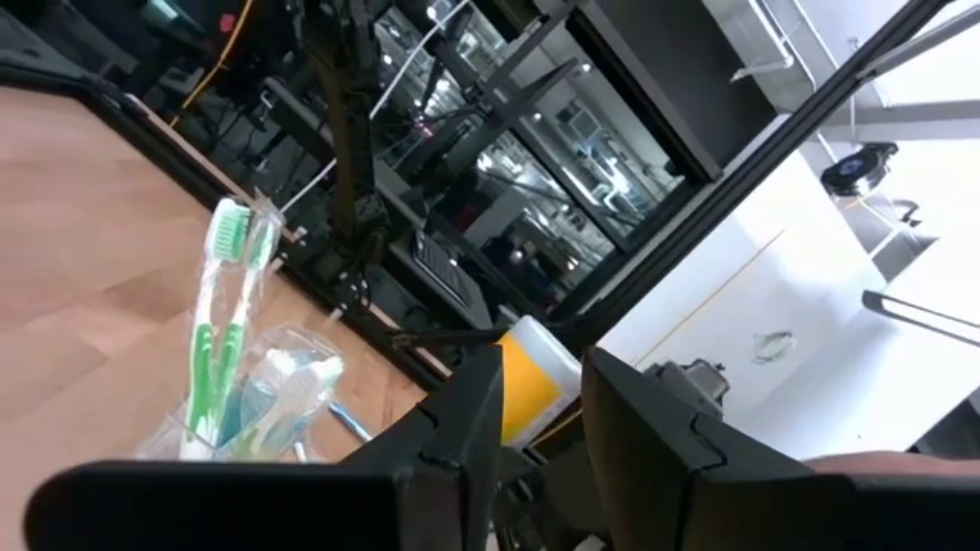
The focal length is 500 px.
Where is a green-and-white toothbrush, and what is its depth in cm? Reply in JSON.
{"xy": [267, 228], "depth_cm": 27.8}
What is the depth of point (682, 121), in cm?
348.5
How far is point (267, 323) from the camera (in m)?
0.55
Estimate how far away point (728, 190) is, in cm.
77.8
